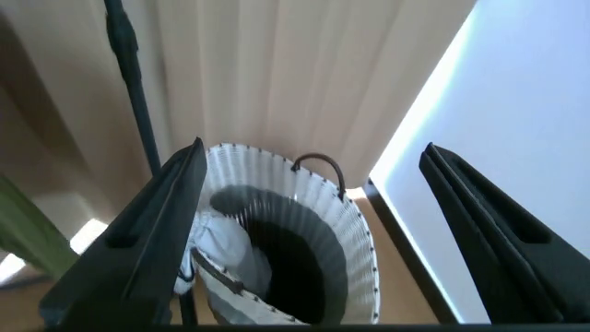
Of pixel (393, 157) and pixel (527, 98), which is a longer way from the camera? pixel (393, 157)
How far off is pixel (279, 172) from whoever took this picture? Report lengths in millimetres. Number only. 821
What's the z-distance of pixel (563, 40) from the camera? Report lengths in millimetres. Number only. 591
Need the farther of pixel (350, 220) and pixel (226, 157) from the camera. pixel (226, 157)
Pixel (523, 93) is how far from the camera? Report lengths in millimetres. Number only. 671
